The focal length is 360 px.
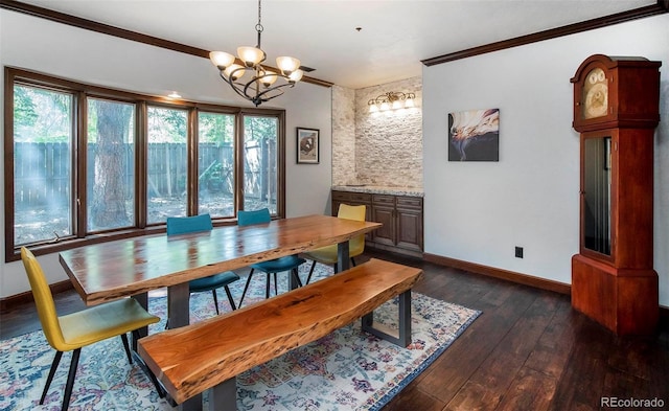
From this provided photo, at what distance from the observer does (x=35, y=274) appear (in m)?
1.75

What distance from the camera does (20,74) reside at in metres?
3.27

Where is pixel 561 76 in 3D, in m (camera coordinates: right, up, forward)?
(2.34, 1.32, 3.66)

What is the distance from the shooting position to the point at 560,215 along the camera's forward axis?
12.3 ft

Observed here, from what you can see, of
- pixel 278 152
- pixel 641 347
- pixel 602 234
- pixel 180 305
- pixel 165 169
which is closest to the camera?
pixel 180 305

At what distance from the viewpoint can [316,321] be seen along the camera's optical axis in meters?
1.96

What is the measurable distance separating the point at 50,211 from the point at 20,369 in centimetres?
197

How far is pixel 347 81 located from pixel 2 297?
506 centimetres

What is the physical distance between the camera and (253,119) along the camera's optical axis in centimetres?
533

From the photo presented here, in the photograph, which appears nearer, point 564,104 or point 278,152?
point 564,104

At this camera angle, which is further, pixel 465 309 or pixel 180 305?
pixel 465 309

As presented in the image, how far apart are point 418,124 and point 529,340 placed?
3.64 meters

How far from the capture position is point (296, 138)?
5605 mm

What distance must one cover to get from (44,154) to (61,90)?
679 mm

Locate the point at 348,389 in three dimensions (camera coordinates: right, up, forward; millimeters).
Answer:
(85, -1110, 2146)

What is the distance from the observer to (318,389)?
2.15 meters

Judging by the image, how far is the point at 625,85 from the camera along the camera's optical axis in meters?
2.82

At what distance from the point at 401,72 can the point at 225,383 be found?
194 inches

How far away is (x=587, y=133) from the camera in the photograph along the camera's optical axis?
10.5 ft

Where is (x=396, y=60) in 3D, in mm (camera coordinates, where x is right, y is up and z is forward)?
(830, 1940, 4750)

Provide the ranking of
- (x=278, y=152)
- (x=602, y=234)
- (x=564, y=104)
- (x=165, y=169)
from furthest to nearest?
(x=278, y=152) > (x=165, y=169) > (x=564, y=104) > (x=602, y=234)

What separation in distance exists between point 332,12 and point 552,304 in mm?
3458

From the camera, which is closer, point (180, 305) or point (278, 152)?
point (180, 305)
